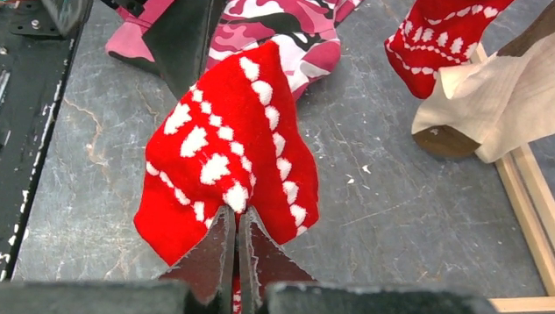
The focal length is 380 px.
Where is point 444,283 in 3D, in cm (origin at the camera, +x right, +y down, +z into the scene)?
(16.3, 12.5, 38.3)

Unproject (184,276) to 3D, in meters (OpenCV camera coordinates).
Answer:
(-0.020, 0.025, 0.077)

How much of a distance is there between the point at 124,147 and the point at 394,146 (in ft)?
1.011

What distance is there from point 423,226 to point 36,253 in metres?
0.387

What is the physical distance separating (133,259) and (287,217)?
0.241 metres

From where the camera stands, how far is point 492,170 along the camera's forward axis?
46.1cm

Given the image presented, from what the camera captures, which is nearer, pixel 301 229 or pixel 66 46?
pixel 301 229

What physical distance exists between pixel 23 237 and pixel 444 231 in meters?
0.424

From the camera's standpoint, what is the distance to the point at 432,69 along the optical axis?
1.244 feet

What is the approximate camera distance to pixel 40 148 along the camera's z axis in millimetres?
386

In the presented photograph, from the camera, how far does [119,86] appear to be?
442 mm

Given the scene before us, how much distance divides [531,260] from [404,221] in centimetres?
13.4

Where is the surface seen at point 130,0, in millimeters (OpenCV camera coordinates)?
(-99, -105, 249)

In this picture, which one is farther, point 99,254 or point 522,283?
point 522,283

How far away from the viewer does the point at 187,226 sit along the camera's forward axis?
15.3 centimetres

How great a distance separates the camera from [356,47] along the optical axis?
1.745 ft

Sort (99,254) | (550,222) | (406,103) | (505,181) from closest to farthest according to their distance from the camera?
(99,254), (550,222), (505,181), (406,103)

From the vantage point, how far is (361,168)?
43.5 cm

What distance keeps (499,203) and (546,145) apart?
0.120 metres

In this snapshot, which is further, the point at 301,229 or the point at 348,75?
the point at 348,75

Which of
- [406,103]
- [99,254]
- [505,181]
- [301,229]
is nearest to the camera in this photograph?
[301,229]

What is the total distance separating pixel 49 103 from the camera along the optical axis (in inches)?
16.31

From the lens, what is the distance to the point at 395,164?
445 mm
